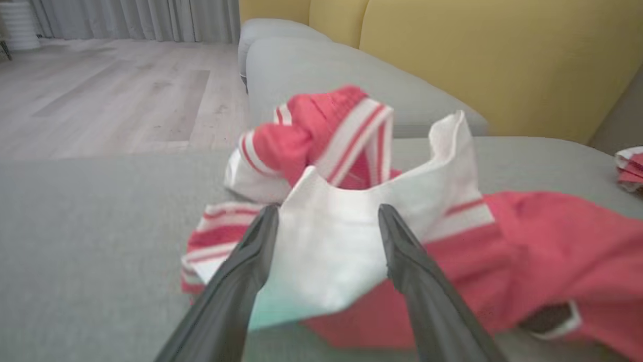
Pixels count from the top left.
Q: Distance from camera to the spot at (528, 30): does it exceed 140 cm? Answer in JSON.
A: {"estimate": false}
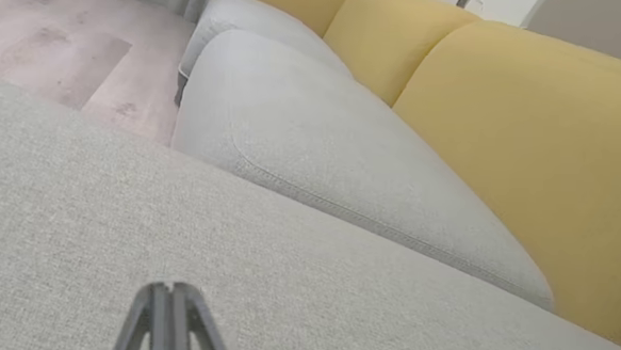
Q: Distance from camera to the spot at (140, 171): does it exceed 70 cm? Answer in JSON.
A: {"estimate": false}
